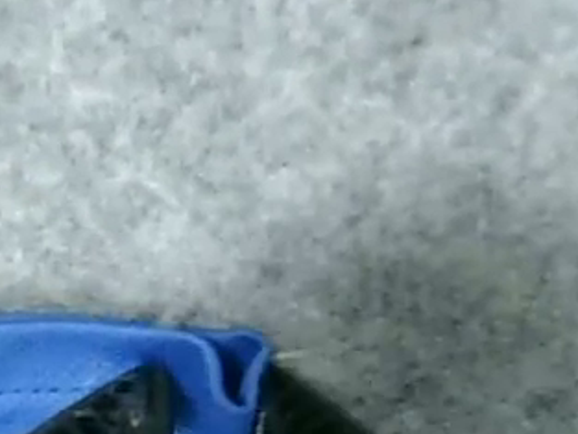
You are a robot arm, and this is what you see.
Please give distance of point x=216, y=74 from point x=372, y=174. Report lengths in m.
0.023 m

Estimate the distance that separates point x=135, y=329 and point x=407, y=6. Report lengths in m.
0.055 m

Please determine how far apart point x=198, y=229 and point x=517, y=98 are. Report lengths in m.
0.043 m

From the camera, how far is point x=198, y=229, in m?
0.111 m

